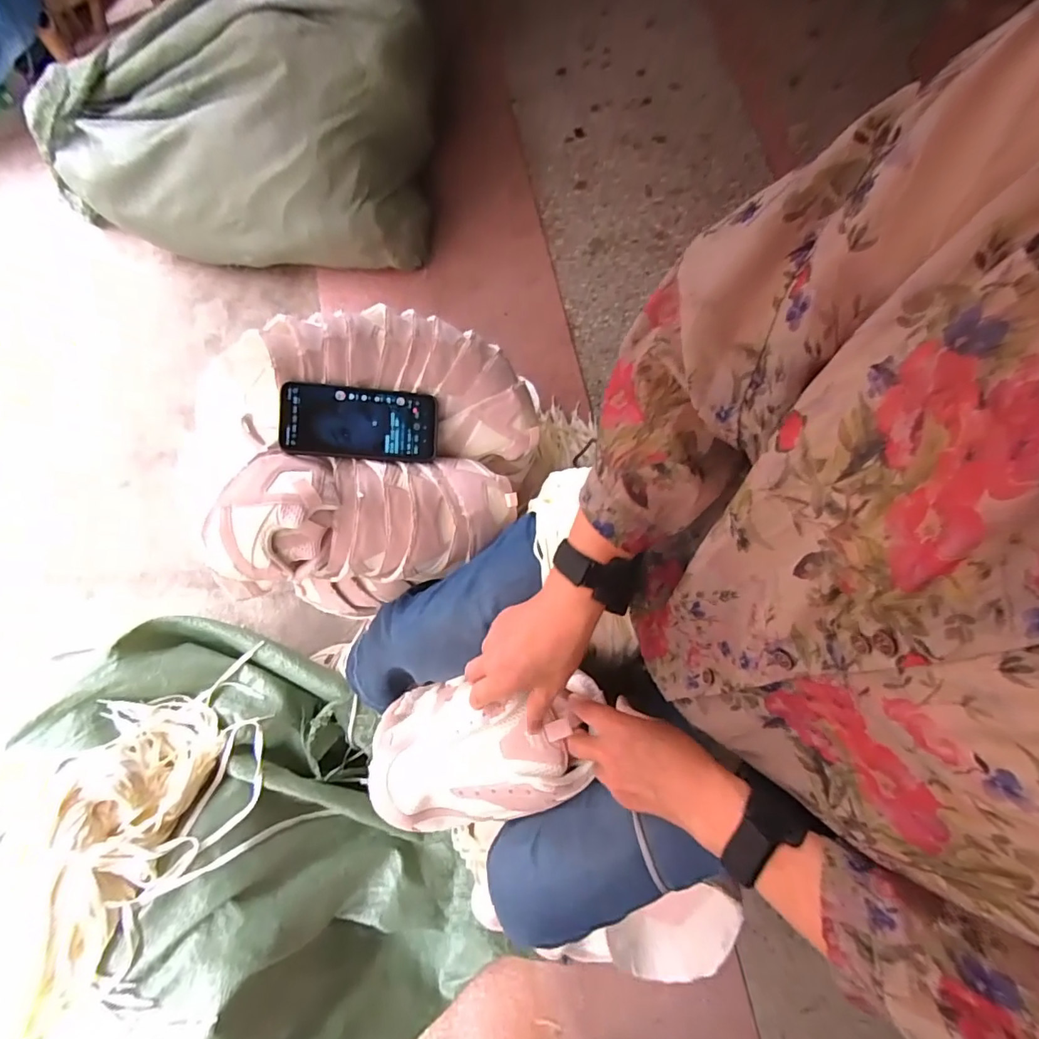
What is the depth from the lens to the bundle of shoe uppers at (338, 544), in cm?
55.0
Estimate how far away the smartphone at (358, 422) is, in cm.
55.3
